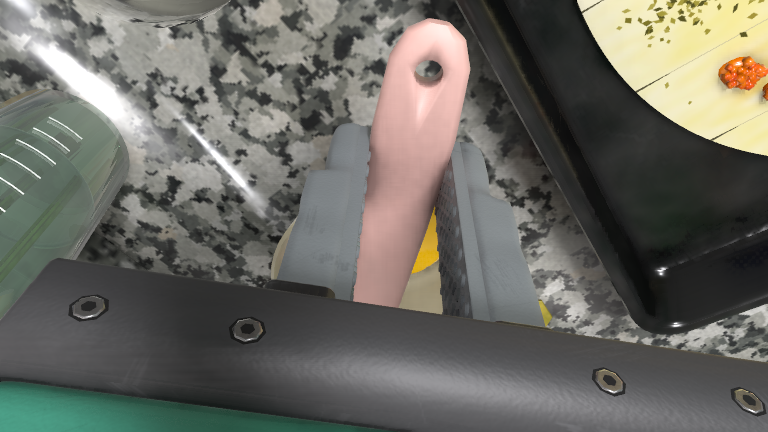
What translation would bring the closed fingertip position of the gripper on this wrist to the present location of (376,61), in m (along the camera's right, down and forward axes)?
(-0.010, -0.053, 0.078)

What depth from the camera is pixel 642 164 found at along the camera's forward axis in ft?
0.871

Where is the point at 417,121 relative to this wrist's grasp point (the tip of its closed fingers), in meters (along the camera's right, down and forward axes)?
(0.003, -0.008, -0.022)

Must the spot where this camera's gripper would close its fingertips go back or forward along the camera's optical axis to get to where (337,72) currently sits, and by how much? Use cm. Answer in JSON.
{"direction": "forward", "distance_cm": 8.2}

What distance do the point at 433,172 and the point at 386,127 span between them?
1.9 centimetres

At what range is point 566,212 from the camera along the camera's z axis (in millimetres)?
286

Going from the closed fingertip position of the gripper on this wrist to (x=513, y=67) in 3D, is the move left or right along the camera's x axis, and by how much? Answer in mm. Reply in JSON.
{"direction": "right", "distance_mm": 44}

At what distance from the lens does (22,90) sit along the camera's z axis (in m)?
0.256

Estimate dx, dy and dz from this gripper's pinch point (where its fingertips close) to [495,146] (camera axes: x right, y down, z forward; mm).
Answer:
(49, -18, 101)

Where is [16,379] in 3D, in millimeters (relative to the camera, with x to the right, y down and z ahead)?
(-43, 19, 63)

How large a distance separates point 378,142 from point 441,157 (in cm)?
1.8

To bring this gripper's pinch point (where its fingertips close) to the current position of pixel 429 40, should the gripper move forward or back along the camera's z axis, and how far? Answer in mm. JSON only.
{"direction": "back", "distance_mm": 34}

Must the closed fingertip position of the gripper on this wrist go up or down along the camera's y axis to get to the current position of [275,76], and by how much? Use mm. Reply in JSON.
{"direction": "up", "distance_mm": 48}

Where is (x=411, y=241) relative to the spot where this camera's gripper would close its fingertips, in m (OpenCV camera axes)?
(0.002, 0.024, 0.001)

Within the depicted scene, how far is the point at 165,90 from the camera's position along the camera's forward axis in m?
0.253

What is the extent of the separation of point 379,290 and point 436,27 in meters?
0.085

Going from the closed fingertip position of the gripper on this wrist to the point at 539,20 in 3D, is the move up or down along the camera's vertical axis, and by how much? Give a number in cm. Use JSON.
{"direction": "up", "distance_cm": 6.6}

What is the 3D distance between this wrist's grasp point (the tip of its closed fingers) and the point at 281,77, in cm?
11.0

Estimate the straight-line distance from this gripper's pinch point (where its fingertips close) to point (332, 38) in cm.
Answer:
10.0

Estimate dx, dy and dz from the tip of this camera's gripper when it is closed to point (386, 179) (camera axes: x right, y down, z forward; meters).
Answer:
(-0.005, 0.006, -0.012)
